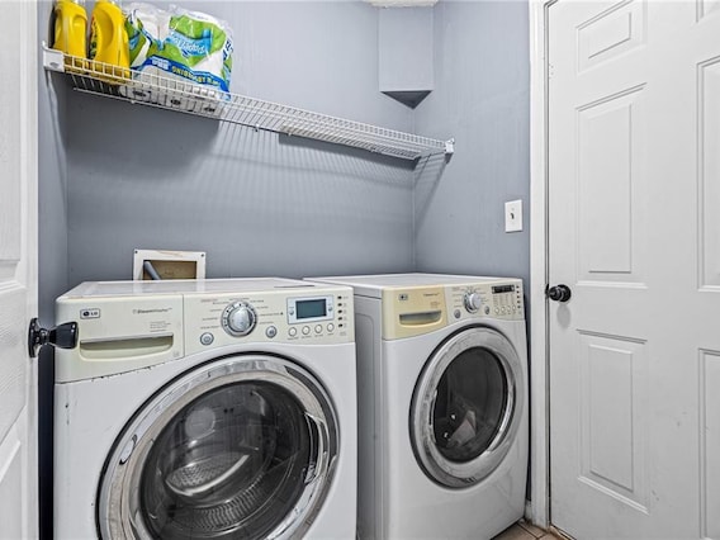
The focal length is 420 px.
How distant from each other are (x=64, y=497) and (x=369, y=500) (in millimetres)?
832

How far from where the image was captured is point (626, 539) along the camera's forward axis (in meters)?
1.32

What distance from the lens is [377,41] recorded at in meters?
2.18

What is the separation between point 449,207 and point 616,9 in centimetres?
99

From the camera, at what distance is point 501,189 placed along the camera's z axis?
1.77m

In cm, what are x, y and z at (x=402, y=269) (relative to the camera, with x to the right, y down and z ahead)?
(24, 0, 229)

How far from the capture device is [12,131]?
2.04ft

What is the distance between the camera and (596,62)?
139 centimetres

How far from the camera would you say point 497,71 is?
1777 millimetres

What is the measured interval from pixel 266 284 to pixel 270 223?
56cm

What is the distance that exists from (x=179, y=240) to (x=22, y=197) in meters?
1.04

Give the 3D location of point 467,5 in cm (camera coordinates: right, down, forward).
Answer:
(51, -124, 194)

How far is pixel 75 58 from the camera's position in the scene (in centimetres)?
122

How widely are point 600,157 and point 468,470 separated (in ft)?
3.76

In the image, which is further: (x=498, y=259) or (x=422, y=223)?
(x=422, y=223)

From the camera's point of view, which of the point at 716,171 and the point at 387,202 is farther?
the point at 387,202

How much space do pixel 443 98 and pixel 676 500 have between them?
1.87 meters

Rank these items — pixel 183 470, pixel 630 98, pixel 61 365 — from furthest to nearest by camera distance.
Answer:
pixel 630 98 → pixel 183 470 → pixel 61 365

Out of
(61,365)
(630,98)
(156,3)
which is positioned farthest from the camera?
(156,3)

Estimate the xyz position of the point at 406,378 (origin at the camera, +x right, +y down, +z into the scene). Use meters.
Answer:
(0.14, 0.33, 1.26)

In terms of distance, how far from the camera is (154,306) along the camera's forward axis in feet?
3.22

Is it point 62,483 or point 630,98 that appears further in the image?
point 630,98

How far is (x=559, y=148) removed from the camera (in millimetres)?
1504
